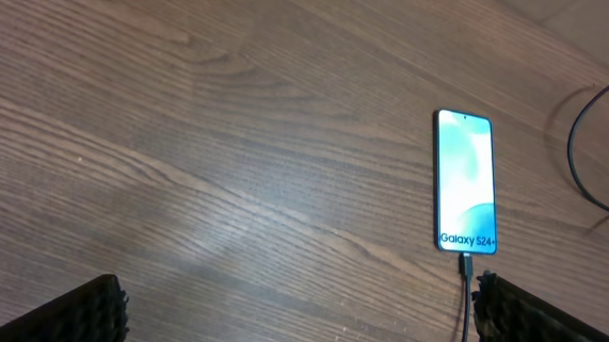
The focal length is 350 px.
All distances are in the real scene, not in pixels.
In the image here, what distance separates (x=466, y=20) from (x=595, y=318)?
0.39 meters

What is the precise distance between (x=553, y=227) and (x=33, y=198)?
1.775ft

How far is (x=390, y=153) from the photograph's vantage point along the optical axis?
1.221ft

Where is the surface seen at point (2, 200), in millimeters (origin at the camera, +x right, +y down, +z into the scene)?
(-229, 23, 251)

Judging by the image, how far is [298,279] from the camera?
1.028 ft

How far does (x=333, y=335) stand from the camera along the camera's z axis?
315 mm

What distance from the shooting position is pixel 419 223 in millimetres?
368

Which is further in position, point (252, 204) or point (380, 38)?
point (380, 38)

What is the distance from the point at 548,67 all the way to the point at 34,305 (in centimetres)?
63.1

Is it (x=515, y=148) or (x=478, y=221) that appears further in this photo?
(x=515, y=148)

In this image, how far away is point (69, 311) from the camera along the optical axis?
0.07 m

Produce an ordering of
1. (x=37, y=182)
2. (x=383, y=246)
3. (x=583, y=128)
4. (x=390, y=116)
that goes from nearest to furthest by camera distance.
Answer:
(x=37, y=182)
(x=383, y=246)
(x=390, y=116)
(x=583, y=128)

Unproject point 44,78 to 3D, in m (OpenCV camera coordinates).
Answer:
(-0.215, -0.077, 0.276)

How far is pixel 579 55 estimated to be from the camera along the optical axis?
0.51m

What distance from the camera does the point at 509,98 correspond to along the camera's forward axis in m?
0.45

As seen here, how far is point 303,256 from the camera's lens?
1.049 ft

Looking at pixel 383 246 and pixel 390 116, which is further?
pixel 390 116

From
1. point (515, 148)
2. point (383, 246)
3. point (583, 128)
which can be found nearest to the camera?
point (383, 246)

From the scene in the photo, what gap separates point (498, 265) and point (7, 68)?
50.8 centimetres

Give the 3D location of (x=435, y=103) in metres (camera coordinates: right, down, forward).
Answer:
(0.151, -0.078, 0.406)

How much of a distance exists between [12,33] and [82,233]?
6.96 inches

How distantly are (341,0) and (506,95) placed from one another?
0.787ft

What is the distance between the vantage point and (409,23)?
0.42 metres
